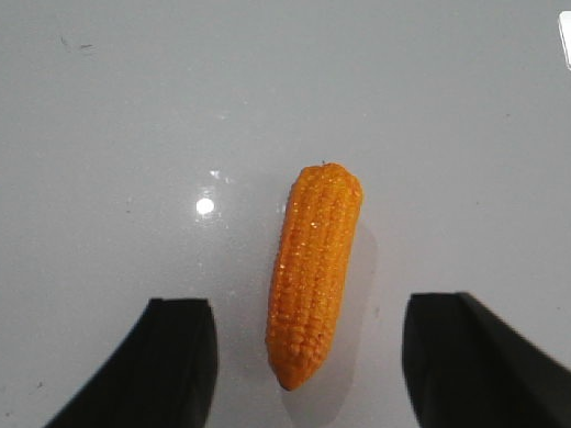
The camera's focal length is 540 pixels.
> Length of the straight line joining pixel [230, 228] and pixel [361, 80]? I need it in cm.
My estimate is 16.4 cm.
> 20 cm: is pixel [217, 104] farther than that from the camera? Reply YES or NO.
YES
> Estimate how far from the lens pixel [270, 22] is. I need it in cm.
Roughly 46.6 cm from the viewpoint.
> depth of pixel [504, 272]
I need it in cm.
I'd say 33.8 cm.
